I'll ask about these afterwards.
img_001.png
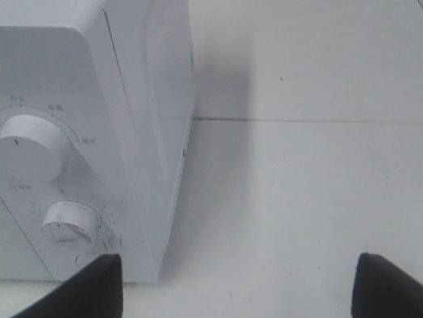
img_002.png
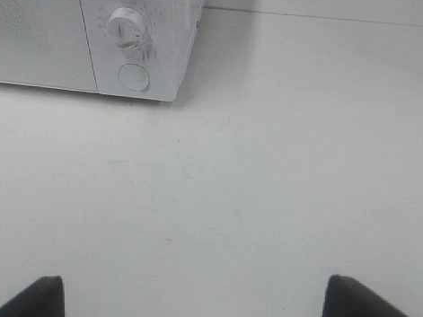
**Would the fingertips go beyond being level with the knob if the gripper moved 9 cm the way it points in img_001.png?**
Nope.

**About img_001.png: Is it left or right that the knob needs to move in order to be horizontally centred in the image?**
Right.

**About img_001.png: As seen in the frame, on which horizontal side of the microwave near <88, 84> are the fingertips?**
Right.

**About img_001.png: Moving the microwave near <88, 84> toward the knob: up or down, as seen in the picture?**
Down.

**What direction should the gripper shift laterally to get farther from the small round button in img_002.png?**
Right.

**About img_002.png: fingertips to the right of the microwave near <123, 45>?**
Yep.

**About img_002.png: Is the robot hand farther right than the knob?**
Yep.

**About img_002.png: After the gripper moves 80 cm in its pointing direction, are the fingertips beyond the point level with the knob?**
Yep.

